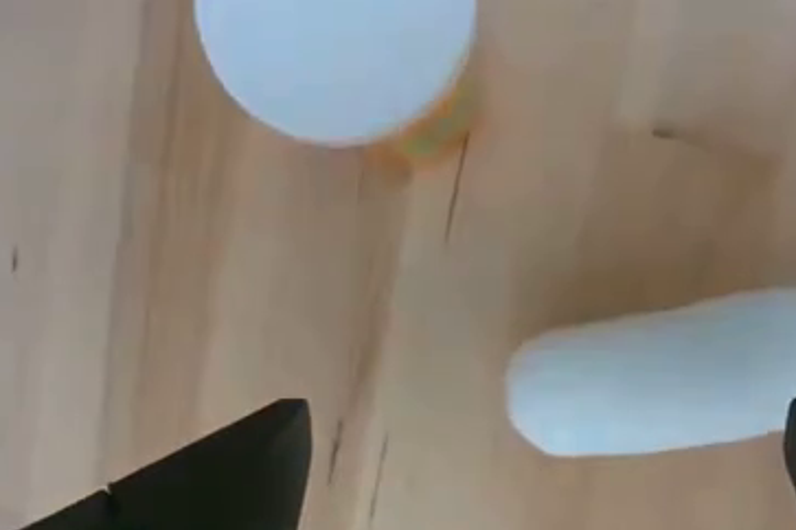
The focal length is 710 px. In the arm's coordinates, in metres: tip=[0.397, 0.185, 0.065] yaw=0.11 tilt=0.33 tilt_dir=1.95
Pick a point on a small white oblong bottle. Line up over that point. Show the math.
Small white oblong bottle: pixel (685, 373)
Where the gripper would land: (571, 380)
Gap right in the picture ≈ 0.029 m
Gap up in the picture ≈ 0.002 m
Picture right, in the arm's axes = (cos(yaw), sin(yaw)) = (cos(0.11), sin(0.11)) = (0.994, 0.110)
Picture up, in the arm's axes = (-sin(yaw), cos(yaw)) = (-0.110, 0.994)
Move = gap right × picture right + gap up × picture up = 0.029 × (0.994, 0.110) + 0.002 × (-0.110, 0.994) = (0.029, 0.005) m
Target = tip + move = (0.397, 0.185) + (0.029, 0.005) = (0.426, 0.190) m
Distance to move = √(0.029² + 0.005²) = 0.029 m
Lined up already (within 0.02 m)? 0.029 ≥ 0.02, so no
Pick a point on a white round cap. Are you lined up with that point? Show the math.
White round cap: pixel (336, 25)
Where the gripper would land: (571, 380)
Gap right in the picture ≈ -0.045 m
Gap up in the picture ≈ 0.073 m
Picture right, in the arm's axes = (cos(yaw), sin(yaw)) = (cos(0.11), sin(0.11)) = (0.994, 0.110)
Picture up, in the arm's axes = (-sin(yaw), cos(yaw)) = (-0.110, 0.994)
Move = gap right × picture right + gap up × picture up = -0.045 × (0.994, 0.110) + 0.073 × (-0.110, 0.994) = (-0.053, 0.068) m
Target = tip + move = (0.397, 0.185) + (-0.053, 0.068) = (0.344, 0.253) m
Distance to move = √((-0.053)² + 0.068²) = 0.086 m
Lined up (within 0.02 m)? 0.086 ≥ 0.02, so no
